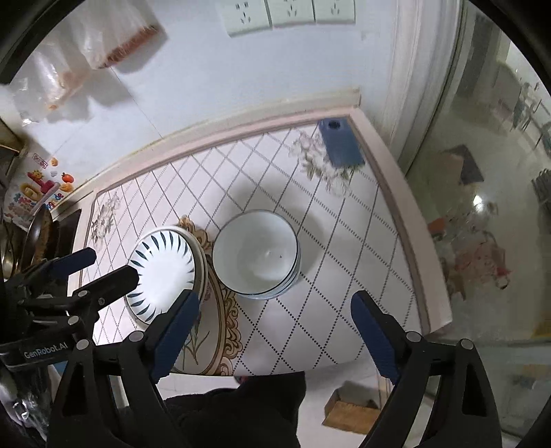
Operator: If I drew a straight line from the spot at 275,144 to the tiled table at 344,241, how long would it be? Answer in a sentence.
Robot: They're about 27.5 centimeters apart.
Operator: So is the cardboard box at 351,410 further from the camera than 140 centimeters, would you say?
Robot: No.
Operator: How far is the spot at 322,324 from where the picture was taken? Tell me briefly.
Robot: 31.0 centimeters or so.
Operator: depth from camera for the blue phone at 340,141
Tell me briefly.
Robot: About 43.0 centimeters.
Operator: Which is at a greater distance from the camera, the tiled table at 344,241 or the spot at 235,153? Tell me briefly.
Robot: Farther: the spot at 235,153
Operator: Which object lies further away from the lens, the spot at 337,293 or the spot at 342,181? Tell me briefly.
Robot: The spot at 342,181, by depth.
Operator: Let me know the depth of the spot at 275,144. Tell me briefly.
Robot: Somewhere near 46.5 centimeters.
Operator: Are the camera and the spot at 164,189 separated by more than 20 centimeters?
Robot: Yes.
